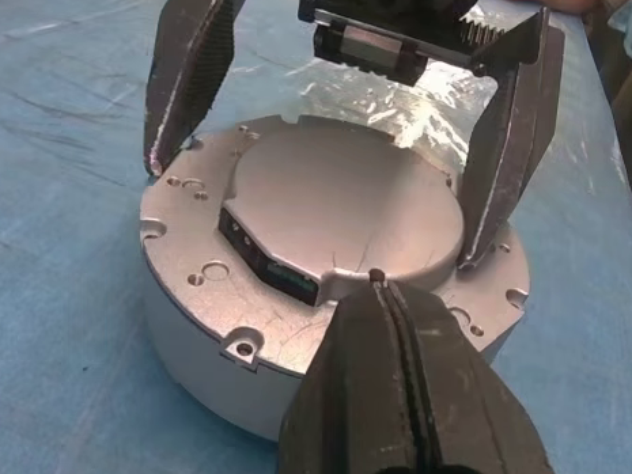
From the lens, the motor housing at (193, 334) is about 98 mm away.
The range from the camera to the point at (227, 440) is 109 mm.
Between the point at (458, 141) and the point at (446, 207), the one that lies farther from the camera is the point at (458, 141).
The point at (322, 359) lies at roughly 81 mm from the camera.
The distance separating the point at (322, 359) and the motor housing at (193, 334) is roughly 29 mm.
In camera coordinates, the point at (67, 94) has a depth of 205 mm.
